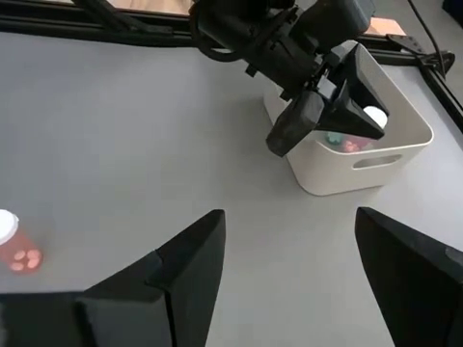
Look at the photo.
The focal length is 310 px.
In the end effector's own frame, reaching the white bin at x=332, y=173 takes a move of 5.5 cm right, 5.6 cm down and 19.6 cm forward.
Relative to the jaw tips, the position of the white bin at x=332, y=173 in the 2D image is higher.
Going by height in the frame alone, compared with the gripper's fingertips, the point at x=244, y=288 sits lower.
